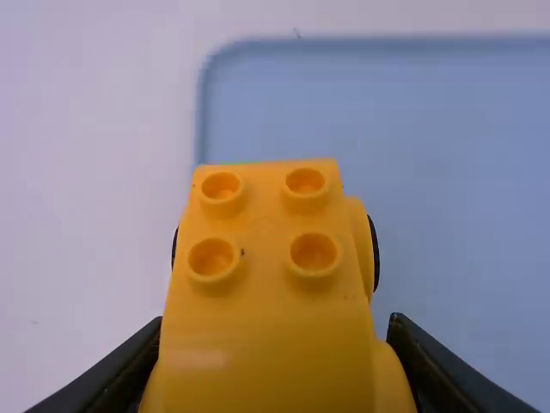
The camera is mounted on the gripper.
Compute the norm of the vector from point <351, 39> to the tray seen at <386, 128>.
a) 0.202 m
b) 0.124 m
c) 0.076 m
d) 0.046 m

c)

Report the depth value at the tray seen at <386, 128>.
a) 0.304 m
b) 0.217 m
c) 0.596 m
d) 0.425 m

b)

Find the depth of the taxi seen at <267, 302>.
a) 0.160 m
b) 0.067 m
c) 0.103 m
d) 0.043 m

b)

farther from camera: point <448, 216> or point <216, 306>?
a) point <448, 216>
b) point <216, 306>

a)

Compared with point <23, 209>, is point <80, 84> farther from the camera?
a) No
b) Yes

b)

Pick the farther one: point <351, 39> or point <247, 389>.
a) point <351, 39>
b) point <247, 389>

a)

Tell me the distance from the viewpoint to point <171, 229>.
a) 0.058 m
b) 0.106 m
c) 0.192 m

c)

What's the spatial distance between point <247, 389> and point <171, 229>?
a) 0.144 m
b) 0.092 m
c) 0.059 m
d) 0.225 m

a)

